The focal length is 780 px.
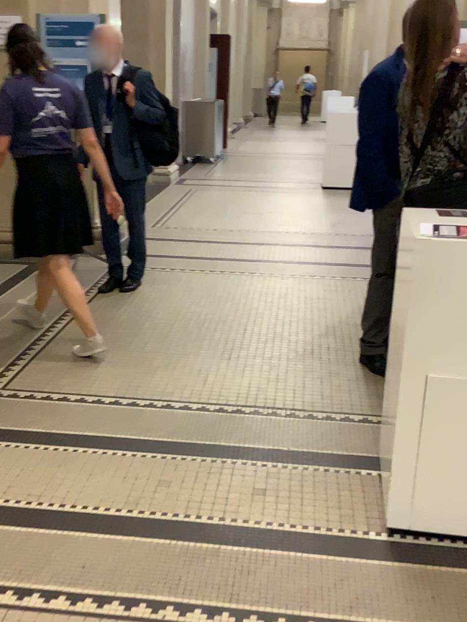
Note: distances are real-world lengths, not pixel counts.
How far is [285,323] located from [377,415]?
127 centimetres

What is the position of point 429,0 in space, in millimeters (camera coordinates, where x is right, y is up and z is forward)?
(755, 1203, 3091)

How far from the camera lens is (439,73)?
10.2ft

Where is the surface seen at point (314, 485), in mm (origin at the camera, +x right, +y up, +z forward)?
(301, -646, 2886)

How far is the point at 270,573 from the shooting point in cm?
232

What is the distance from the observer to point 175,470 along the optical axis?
2.95 m

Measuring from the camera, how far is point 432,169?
10.4 feet

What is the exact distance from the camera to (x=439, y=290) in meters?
2.35

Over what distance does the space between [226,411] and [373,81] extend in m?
1.73

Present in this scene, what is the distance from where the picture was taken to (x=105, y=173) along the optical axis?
13.9 feet

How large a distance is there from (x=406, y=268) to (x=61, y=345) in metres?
2.40

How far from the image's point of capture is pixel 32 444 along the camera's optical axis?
10.3 feet

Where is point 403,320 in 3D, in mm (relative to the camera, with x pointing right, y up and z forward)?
(517, -28, 2401)

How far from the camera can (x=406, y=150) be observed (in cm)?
324

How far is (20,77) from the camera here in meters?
3.77
